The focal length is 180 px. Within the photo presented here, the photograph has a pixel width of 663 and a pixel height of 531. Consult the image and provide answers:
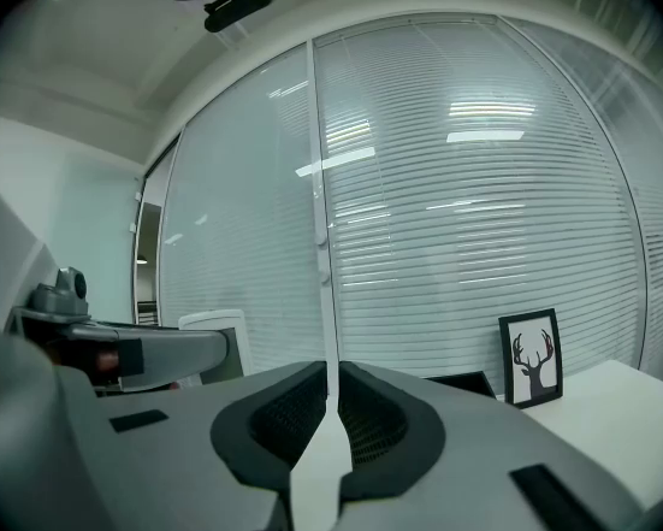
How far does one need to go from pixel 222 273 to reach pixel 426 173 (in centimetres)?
77.7

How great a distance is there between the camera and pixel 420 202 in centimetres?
42.2

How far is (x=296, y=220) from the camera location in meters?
0.548

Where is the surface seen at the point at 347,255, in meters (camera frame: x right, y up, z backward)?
(0.042, 0.026, -0.482)

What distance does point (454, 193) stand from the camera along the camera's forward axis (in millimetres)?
390

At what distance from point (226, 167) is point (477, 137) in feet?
3.127

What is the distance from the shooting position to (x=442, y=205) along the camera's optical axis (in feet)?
1.315

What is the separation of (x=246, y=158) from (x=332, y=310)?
2.336 ft

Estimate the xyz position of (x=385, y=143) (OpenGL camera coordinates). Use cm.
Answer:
(15.5, 35.4, -46.7)

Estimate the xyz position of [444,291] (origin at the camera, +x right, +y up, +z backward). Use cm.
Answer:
(26.6, -6.0, -38.4)

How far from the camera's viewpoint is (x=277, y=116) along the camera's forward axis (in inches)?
25.16

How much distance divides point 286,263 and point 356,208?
0.854ft

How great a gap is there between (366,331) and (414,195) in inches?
14.59

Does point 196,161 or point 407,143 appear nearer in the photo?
point 407,143

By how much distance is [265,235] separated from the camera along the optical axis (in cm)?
59.2

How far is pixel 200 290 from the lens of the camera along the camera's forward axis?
2.365 feet

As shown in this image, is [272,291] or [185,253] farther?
[185,253]

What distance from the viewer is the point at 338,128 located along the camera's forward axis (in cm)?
52.8

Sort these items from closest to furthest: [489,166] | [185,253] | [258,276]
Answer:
[489,166]
[258,276]
[185,253]

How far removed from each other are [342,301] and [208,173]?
3.012 ft

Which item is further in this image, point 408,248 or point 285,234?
point 285,234

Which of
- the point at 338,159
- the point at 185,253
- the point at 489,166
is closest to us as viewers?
the point at 489,166

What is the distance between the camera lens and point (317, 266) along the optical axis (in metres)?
0.509
